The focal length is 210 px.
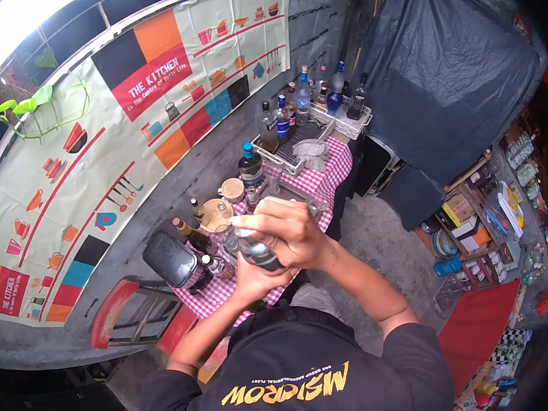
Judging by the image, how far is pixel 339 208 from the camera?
5.772 ft

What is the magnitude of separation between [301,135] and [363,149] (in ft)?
1.939

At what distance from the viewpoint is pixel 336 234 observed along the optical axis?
1690 mm

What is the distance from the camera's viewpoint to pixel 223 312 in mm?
358

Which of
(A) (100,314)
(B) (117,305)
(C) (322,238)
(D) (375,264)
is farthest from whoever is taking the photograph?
(D) (375,264)

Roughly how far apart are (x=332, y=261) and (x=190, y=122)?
1.824 feet

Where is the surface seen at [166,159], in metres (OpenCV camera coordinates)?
(-0.333, -0.143, 0.582)

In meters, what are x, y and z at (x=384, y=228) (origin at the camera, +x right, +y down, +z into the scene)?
(0.989, 0.209, 1.688)

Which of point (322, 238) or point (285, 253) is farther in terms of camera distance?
point (322, 238)

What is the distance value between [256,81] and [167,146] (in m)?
0.433

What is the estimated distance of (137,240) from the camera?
25.16 inches

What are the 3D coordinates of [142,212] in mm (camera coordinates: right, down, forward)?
(-441, 26, 611)

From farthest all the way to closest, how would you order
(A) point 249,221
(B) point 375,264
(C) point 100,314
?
(B) point 375,264, (C) point 100,314, (A) point 249,221

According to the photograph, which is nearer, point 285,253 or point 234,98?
point 285,253

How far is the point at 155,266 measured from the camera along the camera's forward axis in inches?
23.63

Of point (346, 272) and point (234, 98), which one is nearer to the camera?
point (346, 272)

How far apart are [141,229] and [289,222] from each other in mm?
618

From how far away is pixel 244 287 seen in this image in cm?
35.7

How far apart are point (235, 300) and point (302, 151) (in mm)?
712

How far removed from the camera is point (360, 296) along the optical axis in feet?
1.090

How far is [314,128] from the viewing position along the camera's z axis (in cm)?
110.1

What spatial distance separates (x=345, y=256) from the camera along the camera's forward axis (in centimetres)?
32.5

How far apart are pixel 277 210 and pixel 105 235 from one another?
56.0cm
